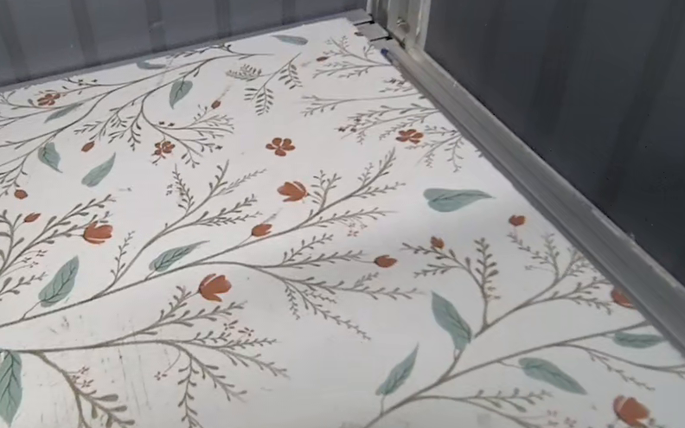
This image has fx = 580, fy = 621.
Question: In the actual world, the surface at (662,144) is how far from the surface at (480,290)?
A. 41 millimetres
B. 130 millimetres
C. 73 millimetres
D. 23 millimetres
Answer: B

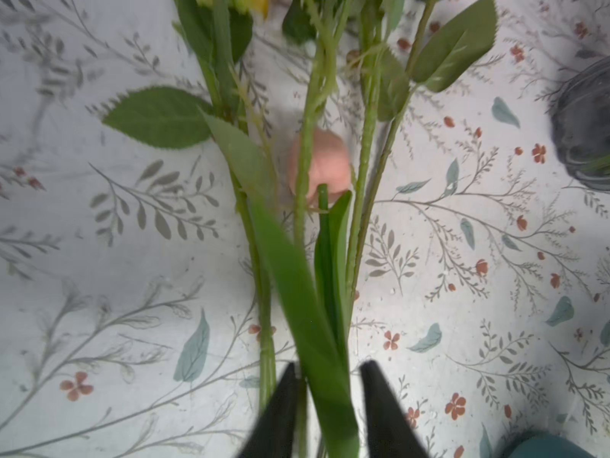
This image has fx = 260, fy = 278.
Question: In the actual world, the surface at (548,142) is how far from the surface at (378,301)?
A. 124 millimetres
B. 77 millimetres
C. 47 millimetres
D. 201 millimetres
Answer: D

